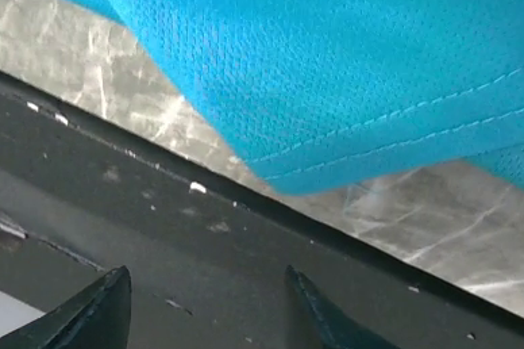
<question>left shift needed to align gripper with the rail at pixel (x=51, y=194)? Yes or no?</question>
<answer>Yes.</answer>
<question>Robot self-check: advance 11cm in gripper direction; still short of the rail at pixel (x=51, y=194)? Yes or no?</question>
<answer>No.</answer>
